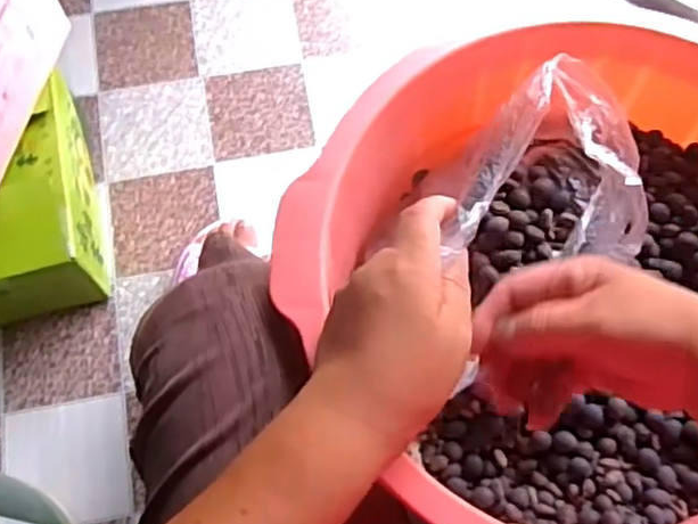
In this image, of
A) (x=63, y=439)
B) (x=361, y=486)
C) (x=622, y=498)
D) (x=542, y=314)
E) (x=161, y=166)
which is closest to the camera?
(x=361, y=486)

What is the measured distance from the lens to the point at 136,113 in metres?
1.025

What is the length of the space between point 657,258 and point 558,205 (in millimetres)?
76

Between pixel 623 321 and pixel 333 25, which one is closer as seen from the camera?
pixel 623 321

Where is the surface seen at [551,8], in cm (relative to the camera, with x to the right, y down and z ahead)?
(28.2, -35.1, 105.0)

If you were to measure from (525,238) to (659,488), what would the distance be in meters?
0.187

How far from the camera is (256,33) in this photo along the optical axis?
42.18 inches

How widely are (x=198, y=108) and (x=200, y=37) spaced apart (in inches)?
4.52

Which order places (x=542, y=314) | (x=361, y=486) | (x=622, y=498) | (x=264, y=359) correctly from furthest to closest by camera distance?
(x=622, y=498)
(x=264, y=359)
(x=542, y=314)
(x=361, y=486)

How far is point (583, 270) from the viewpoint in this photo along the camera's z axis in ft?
1.265

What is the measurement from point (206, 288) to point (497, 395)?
0.193m

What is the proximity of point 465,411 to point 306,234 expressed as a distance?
6.74 inches

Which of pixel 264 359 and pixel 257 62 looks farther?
pixel 257 62

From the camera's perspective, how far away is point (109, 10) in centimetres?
108.5

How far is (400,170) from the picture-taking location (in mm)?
553

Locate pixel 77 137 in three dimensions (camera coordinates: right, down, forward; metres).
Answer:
(-0.329, -0.151, 0.936)

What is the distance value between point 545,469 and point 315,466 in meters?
0.235

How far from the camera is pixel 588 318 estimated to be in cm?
36.3

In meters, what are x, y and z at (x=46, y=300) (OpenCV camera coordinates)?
(-0.340, 0.043, 0.862)

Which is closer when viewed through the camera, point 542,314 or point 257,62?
point 542,314

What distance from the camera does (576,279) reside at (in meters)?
0.386

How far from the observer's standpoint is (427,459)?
1.660 feet

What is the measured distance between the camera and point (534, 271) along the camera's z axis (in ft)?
1.302
